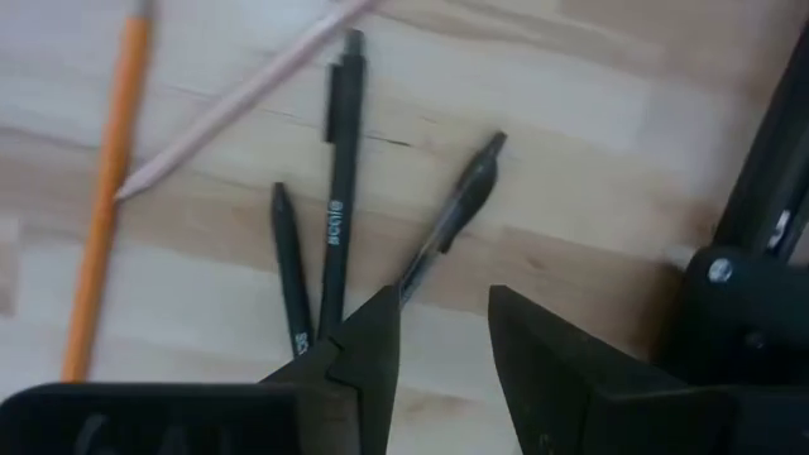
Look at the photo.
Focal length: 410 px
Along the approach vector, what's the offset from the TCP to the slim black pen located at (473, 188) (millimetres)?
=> Approx. 73 millimetres
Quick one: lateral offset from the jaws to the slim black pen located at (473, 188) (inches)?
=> Right 0.7 inches
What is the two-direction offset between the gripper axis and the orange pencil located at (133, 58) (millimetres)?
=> Left 112 millimetres, then up 62 millimetres
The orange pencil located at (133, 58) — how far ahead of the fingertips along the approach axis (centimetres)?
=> Approx. 6.7 centimetres
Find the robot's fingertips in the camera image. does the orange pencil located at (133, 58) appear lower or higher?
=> Higher
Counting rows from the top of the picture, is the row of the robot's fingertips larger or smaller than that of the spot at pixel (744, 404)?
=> Smaller
